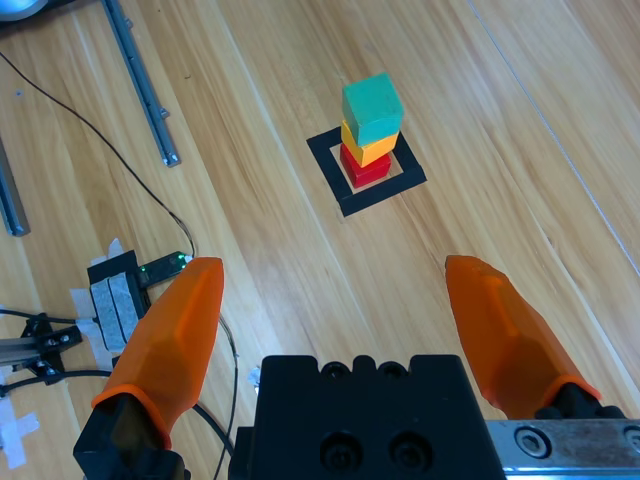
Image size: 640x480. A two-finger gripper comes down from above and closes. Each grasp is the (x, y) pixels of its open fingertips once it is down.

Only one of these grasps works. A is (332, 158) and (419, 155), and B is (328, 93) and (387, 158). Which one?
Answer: B

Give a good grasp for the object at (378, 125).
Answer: [[333, 137], [408, 107]]

